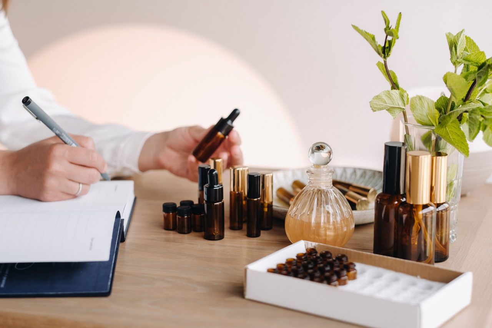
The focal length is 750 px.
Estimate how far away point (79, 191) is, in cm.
95.5
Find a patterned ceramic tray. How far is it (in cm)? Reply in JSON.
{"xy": [338, 174], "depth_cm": 110.1}
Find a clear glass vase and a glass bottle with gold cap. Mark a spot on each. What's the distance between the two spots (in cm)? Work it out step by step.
Clear glass vase: at (453, 163), depth ≈ 85.5 cm
Glass bottle with gold cap: at (416, 211), depth ≈ 78.6 cm
Gap in the image plane ≈ 7.8 cm
Depth gap = 85.5 - 78.6 = 6.9 cm
Distance = sqrt(gap in the image plane^2 + depth gap^2) = sqrt(7.8^2 + 6.9^2) = 10.4 cm
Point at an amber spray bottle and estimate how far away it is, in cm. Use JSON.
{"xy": [389, 199], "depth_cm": 80.8}
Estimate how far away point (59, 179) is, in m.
0.934
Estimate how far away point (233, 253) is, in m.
0.858
